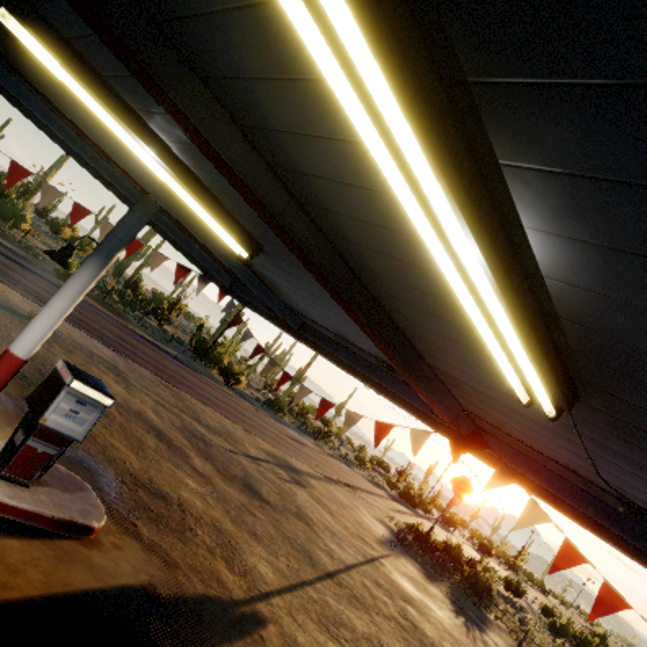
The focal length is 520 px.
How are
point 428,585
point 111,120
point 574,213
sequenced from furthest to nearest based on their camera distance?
point 428,585
point 111,120
point 574,213

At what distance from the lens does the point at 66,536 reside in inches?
266

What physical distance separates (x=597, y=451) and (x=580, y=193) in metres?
2.87

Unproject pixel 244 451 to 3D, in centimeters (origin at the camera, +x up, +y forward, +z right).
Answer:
(-466, 1897, -289)

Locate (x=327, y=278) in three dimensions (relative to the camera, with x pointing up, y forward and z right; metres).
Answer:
(0.34, 3.95, 0.03)

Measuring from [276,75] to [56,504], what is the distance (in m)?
6.65

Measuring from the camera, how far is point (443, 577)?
26.7 meters

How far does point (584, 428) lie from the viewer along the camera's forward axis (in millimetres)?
3615

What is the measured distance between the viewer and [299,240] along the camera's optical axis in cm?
366

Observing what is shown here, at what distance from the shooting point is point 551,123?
1472 mm

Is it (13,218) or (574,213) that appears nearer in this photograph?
(574,213)

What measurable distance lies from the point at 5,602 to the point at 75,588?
103 centimetres

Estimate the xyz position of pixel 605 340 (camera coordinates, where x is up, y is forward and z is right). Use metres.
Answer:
(-0.08, 2.34, 1.25)

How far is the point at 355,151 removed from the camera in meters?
2.38

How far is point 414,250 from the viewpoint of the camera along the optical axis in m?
2.92

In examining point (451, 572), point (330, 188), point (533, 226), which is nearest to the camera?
point (533, 226)

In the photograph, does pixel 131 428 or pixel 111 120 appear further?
pixel 131 428

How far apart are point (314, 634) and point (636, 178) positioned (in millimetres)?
10163

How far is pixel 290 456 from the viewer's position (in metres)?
26.2

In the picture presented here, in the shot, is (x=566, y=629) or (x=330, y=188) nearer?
(x=330, y=188)

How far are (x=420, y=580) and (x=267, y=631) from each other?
566 inches

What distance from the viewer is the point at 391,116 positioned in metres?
1.57

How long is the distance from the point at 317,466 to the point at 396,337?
1037 inches
